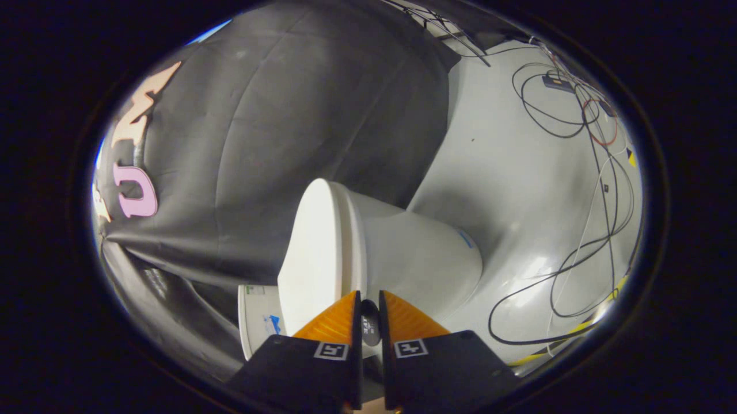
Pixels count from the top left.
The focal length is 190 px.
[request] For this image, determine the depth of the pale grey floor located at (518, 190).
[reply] 0.248 m.
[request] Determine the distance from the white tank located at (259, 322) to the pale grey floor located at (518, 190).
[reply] 0.673 m.
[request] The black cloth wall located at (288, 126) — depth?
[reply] 0.347 m.
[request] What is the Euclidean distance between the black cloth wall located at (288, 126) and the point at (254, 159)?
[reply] 0.124 m.
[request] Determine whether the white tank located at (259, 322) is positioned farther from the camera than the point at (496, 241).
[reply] Yes.
